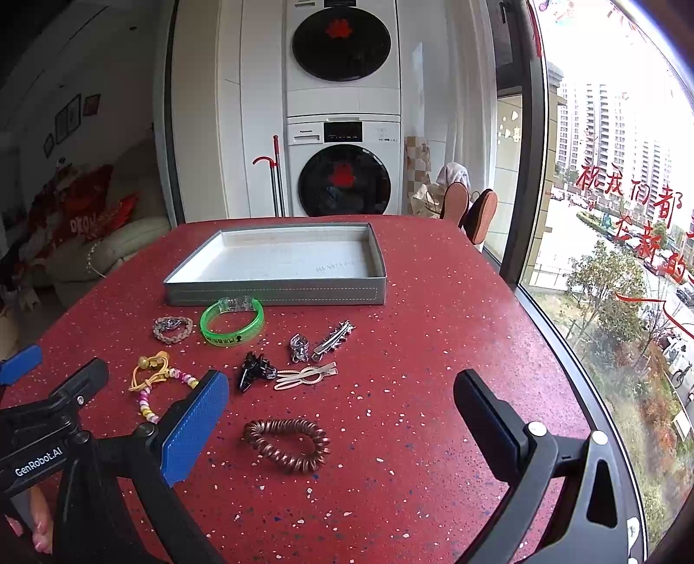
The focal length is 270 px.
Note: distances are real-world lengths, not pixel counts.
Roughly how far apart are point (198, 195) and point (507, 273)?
150.8 cm

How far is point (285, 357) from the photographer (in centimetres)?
24.3

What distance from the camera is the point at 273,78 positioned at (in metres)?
1.02

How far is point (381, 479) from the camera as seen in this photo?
144 millimetres

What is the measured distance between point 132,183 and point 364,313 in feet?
6.20

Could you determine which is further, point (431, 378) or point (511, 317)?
point (511, 317)

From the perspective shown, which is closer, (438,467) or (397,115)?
(438,467)

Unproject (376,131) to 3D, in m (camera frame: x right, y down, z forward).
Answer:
(0.188, -0.837, 1.162)

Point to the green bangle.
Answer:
[232, 321]

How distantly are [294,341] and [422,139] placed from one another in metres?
1.41

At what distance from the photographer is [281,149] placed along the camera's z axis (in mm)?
1238

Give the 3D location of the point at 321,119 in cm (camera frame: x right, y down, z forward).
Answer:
(-9.2, -89.8, 113.9)

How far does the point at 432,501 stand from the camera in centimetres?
12.5

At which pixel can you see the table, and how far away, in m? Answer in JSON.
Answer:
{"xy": [434, 347], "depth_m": 0.249}

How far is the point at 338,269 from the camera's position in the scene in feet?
1.25

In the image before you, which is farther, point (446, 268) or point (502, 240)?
point (502, 240)

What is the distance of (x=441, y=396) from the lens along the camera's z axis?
0.20 metres

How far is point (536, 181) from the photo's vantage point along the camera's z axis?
78.7 cm

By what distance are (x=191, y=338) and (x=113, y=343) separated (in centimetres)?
12.7

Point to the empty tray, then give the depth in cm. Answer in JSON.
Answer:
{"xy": [278, 293], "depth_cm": 30.5}
